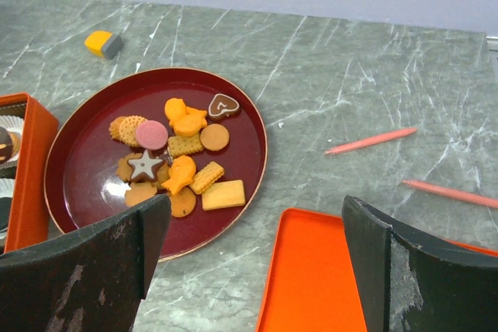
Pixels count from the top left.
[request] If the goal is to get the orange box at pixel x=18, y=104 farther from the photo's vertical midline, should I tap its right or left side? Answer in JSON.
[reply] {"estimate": "right"}
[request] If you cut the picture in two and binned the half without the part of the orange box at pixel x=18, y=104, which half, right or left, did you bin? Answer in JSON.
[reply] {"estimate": "right"}
